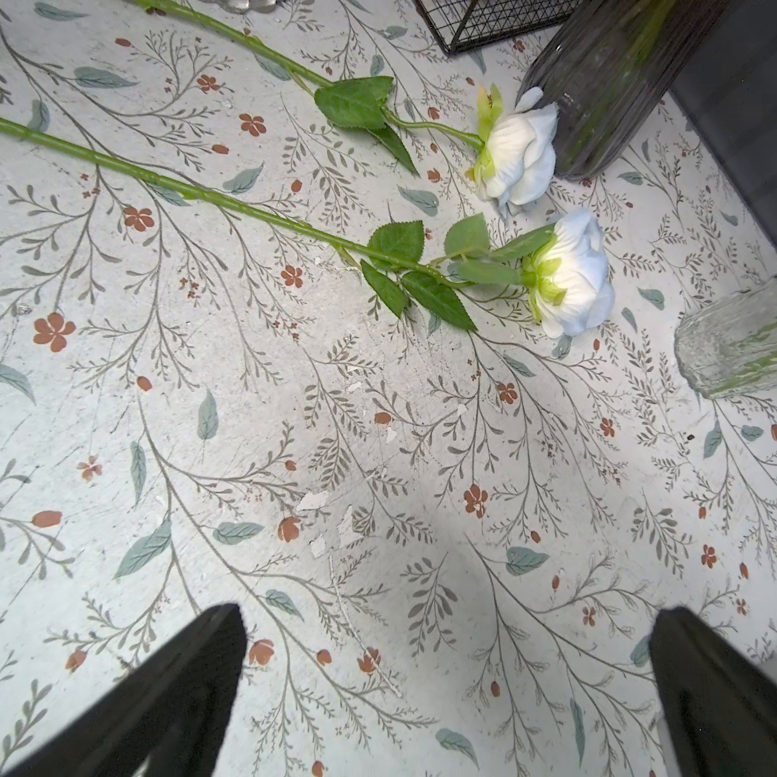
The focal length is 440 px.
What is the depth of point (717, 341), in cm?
35.3
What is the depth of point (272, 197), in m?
0.28
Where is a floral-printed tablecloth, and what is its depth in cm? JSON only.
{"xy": [322, 471], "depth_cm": 25.7}
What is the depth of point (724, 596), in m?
0.34
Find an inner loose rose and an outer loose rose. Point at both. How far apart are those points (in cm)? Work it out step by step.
Inner loose rose: pixel (519, 154), depth ≈ 30.0 cm
Outer loose rose: pixel (573, 272), depth ≈ 30.0 cm
Offset in the image plane ≈ 8.4 cm
Depth offset = 30.0 - 30.0 = 0.0 cm
Total distance = √(offset in the image plane² + depth offset²) = √(8.4² + 0.0²) = 8.4 cm
